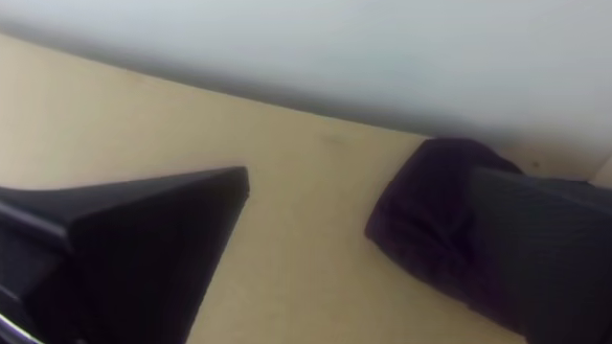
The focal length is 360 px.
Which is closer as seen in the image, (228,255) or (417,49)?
(228,255)

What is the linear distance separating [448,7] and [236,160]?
0.338 metres

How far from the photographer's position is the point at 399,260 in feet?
1.153

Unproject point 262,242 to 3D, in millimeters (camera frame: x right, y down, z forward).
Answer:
(-46, 73, 363)

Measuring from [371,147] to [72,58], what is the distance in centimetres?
49.6

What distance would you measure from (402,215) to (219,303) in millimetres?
197

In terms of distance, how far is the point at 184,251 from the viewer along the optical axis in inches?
3.15

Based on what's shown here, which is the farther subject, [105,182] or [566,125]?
[566,125]

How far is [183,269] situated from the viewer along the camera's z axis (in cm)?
8.0

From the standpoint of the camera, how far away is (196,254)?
0.278 feet

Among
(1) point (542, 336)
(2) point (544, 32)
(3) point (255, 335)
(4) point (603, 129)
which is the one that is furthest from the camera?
(4) point (603, 129)

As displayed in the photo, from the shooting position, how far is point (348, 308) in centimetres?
33.0

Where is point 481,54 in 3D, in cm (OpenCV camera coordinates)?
(26.0, -16.7, 46.5)

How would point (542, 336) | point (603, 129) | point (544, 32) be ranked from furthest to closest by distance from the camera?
1. point (603, 129)
2. point (544, 32)
3. point (542, 336)

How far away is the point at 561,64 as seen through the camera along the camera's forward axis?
1.455 feet

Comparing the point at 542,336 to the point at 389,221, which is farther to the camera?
the point at 389,221

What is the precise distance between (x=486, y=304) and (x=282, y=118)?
326 mm

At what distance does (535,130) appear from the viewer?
1.876 feet

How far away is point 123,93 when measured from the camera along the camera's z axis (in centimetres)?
45.5

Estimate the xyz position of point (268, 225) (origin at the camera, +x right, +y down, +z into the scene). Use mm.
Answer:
(-40, 57, 375)

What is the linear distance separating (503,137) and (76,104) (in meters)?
0.719

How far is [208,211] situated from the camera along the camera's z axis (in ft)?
0.293

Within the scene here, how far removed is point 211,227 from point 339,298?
0.895ft
